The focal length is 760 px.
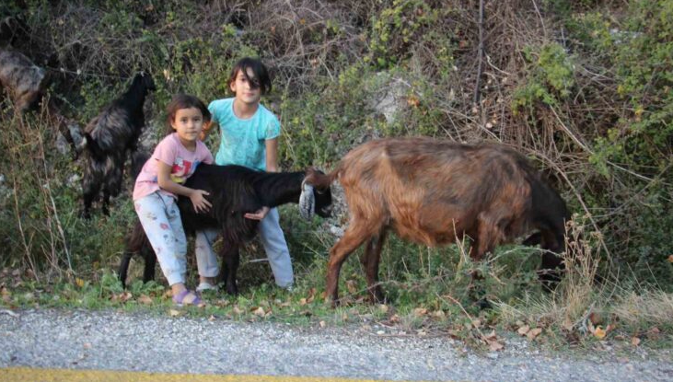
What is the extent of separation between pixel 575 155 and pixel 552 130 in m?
0.35

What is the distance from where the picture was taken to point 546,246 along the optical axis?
6060 millimetres

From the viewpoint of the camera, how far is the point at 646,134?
7509 millimetres

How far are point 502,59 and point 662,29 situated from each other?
169cm

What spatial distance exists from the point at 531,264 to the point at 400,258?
1116 mm

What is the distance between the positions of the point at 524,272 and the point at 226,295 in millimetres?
2360

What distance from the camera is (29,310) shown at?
4.91m

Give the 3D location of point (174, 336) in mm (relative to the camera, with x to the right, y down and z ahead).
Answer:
(-937, 842, 4426)

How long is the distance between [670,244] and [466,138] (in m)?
2.23

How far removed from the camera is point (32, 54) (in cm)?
966

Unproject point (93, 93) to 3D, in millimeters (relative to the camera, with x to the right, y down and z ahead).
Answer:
(-2959, -1188, 9310)

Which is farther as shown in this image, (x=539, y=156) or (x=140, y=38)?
(x=140, y=38)

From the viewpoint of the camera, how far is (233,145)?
6480mm

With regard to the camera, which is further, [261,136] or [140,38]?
[140,38]

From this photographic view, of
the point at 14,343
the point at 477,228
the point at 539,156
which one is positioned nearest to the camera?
the point at 14,343

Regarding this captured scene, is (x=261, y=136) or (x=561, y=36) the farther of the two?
(x=561, y=36)

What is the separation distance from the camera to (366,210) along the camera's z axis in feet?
18.4

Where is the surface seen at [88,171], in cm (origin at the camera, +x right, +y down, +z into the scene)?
(-255, -20, 788)

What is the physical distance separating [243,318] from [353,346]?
930 millimetres

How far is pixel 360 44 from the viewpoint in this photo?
9.23 m

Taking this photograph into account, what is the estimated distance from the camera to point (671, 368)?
4174mm

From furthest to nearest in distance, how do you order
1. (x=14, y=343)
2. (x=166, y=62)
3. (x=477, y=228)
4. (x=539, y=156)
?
(x=166, y=62)
(x=539, y=156)
(x=477, y=228)
(x=14, y=343)

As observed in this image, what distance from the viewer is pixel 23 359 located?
3964 millimetres
